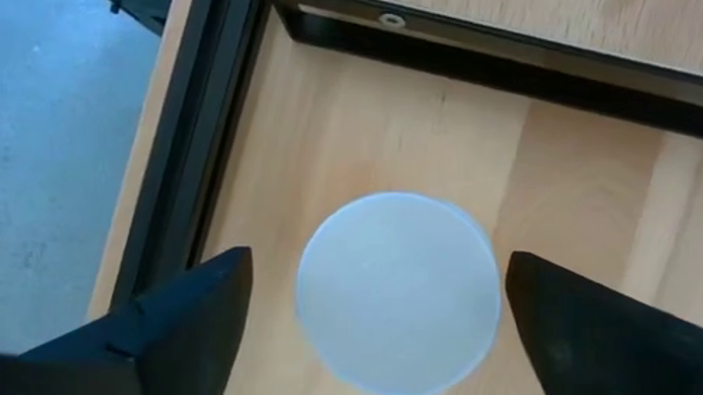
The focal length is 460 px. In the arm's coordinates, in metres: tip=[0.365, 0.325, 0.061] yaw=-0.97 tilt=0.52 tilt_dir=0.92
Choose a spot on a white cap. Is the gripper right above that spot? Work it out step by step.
White cap: pixel (397, 280)
Spot straight below the gripper: (382, 270)
Gap right in the picture ≈ 0.004 m
Gap up in the picture ≈ -0.001 m
Picture right, in the arm's axes = (cos(yaw), sin(yaw)) = (cos(-0.97), sin(-0.97)) = (0.565, -0.825)
Picture up, in the arm's axes = (-sin(yaw), cos(yaw)) = (0.825, 0.565)
Move = gap right × picture right + gap up × picture up = 0.004 × (0.565, -0.825) + (-0.001) × (0.825, 0.565) = (0.001, -0.004) m
Target = tip + move = (0.365, 0.325) + (0.001, -0.004) = (0.366, 0.321) m
Length of the move = √(0.001² + (-0.004)²) = 0.004 m
Lined up (within 0.02 m)? 0.004 < 0.02, so yes
